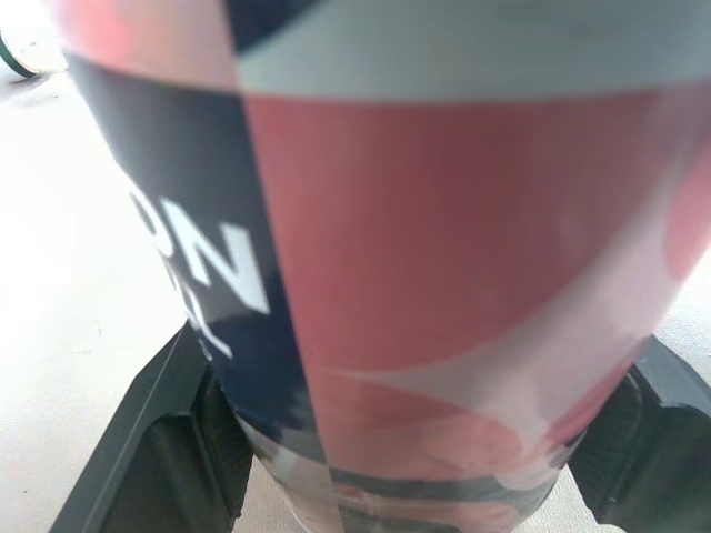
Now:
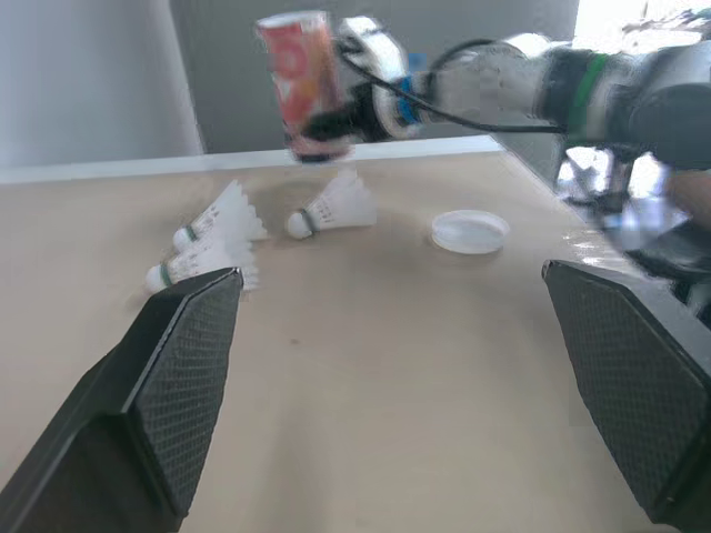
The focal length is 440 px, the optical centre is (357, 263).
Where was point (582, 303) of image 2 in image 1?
on the gripper
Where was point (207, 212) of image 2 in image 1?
out of view
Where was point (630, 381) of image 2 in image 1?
on the gripper
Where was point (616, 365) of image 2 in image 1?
on the gripper
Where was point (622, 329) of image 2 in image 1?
on the gripper
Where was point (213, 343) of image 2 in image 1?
on the gripper
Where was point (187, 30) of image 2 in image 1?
out of view
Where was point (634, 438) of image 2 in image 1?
on the gripper
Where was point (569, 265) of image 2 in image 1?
on the gripper
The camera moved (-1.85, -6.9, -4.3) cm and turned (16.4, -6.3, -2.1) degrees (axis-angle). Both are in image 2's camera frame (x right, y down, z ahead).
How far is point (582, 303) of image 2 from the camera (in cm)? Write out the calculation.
In image 1: it moves with the camera, so can't triangulate
Estimated depth ~ 8.6 cm
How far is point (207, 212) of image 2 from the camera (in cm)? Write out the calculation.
In image 1: out of view, so can't triangulate
Estimated depth ~ 38.0 cm
